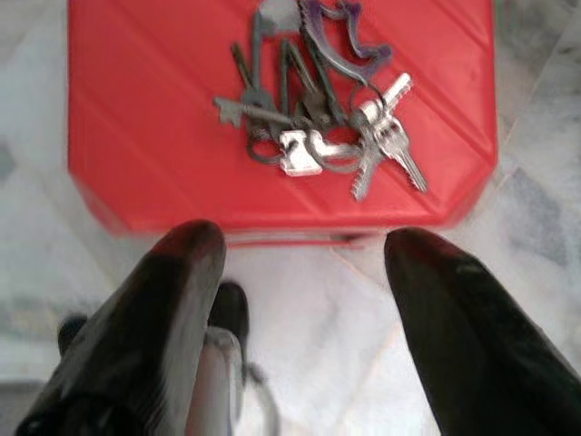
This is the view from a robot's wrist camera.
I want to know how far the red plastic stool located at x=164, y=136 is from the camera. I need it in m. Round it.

0.20 m.

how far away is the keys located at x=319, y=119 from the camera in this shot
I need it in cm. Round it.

It's roughly 20 cm from the lens.

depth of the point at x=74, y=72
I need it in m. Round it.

I'd say 0.21 m.

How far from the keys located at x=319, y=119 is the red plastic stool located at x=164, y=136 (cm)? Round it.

About 9 cm apart.

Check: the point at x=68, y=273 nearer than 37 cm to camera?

no

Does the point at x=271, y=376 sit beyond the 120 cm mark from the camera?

no

